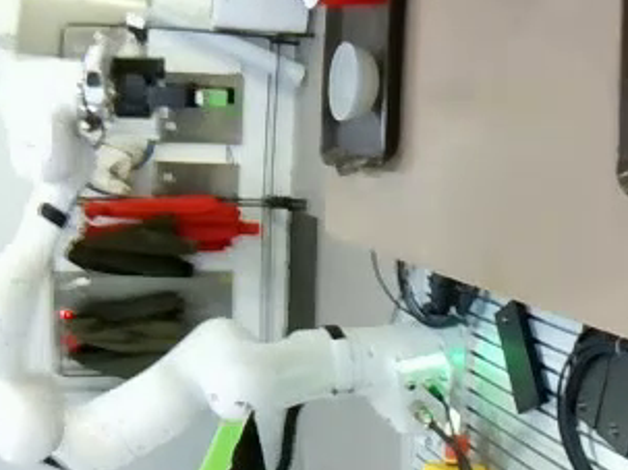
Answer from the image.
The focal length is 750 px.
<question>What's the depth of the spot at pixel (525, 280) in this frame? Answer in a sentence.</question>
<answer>From the lens, the spot at pixel (525, 280) is about 0.72 metres away.</answer>
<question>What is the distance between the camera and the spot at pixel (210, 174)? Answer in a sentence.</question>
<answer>From the look of it, the spot at pixel (210, 174) is 4.26 metres from the camera.</answer>
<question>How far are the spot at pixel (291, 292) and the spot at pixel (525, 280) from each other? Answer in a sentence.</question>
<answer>Measured point to point, the spot at pixel (291, 292) and the spot at pixel (525, 280) are 3.60 metres apart.</answer>
